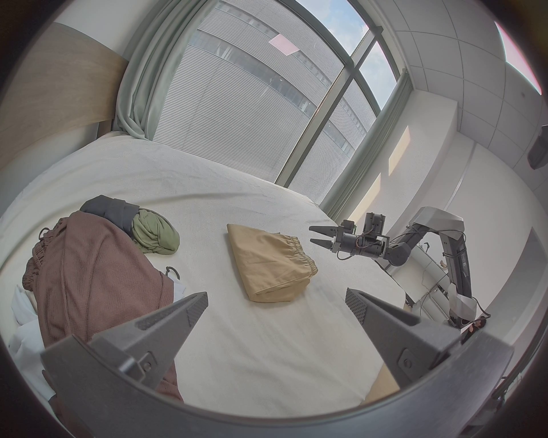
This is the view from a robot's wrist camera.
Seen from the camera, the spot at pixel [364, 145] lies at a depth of 63 inches.
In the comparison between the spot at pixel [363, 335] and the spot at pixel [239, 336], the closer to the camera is the spot at pixel [239, 336].
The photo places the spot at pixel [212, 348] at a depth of 7 inches.
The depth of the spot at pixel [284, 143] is 56 inches.
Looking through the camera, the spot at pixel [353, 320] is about 15 inches away.
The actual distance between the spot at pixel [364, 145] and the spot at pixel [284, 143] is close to 43 inches.
